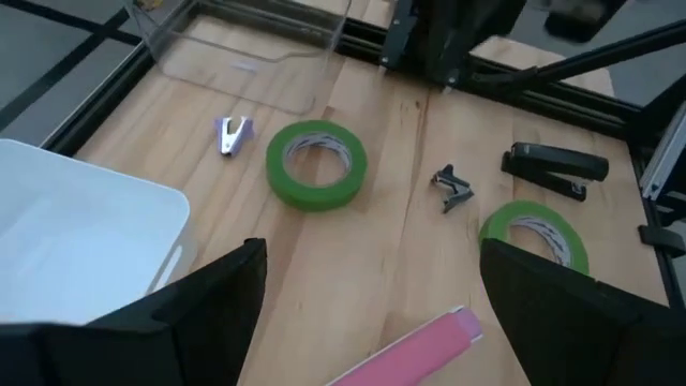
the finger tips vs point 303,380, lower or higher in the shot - Higher.
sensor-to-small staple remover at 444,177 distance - 43.5 centimeters.
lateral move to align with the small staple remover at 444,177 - 11.2 centimeters right.
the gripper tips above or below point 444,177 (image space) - Below.
